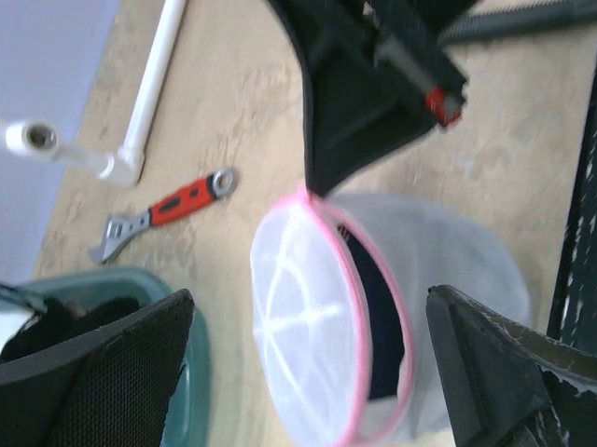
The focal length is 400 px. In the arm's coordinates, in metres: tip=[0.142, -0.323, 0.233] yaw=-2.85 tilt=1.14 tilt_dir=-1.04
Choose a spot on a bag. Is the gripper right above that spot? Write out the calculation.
Bag: at (354, 251)
Spot straight below the gripper: (377, 305)
Error right in the picture ≈ -0.012 m
Error up in the picture ≈ 0.027 m
Picture right, in the arm's axes = (cos(yaw), sin(yaw)) = (cos(-2.85), sin(-2.85)) = (-0.958, -0.287)
Picture up, in the arm's axes = (-sin(yaw), cos(yaw)) = (0.287, -0.958)
Move = error right × picture right + error up × picture up = -0.012 × (-0.958, -0.287) + 0.027 × (0.287, -0.958) = (0.019, -0.022) m
Goal = tip + move = (0.142, -0.323) + (0.019, -0.022) = (0.161, -0.345) m
Length of the move = √(0.019² + (-0.022)²) = 0.029 m
Lined up (within 0.02 m)? 0.029 ≥ 0.02, so no
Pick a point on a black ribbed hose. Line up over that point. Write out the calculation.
Black ribbed hose: at (538, 18)
Spot straight below the gripper: (377, 305)
Error right in the picture ≈ 0.102 m
Error up in the picture ≈ 0.248 m
Picture right, in the arm's axes = (cos(yaw), sin(yaw)) = (cos(-2.85), sin(-2.85)) = (-0.958, -0.287)
Picture up, in the arm's axes = (-sin(yaw), cos(yaw)) = (0.287, -0.958)
Move = error right × picture right + error up × picture up = 0.102 × (-0.958, -0.287) + 0.248 × (0.287, -0.958) = (-0.027, -0.267) m
Goal = tip + move = (0.142, -0.323) + (-0.027, -0.267) = (0.115, -0.590) m
Length of the move = √((-0.027)² + (-0.267)²) = 0.268 m
Lined up before moving (within 0.02 m)? 0.268 ≥ 0.02, so no
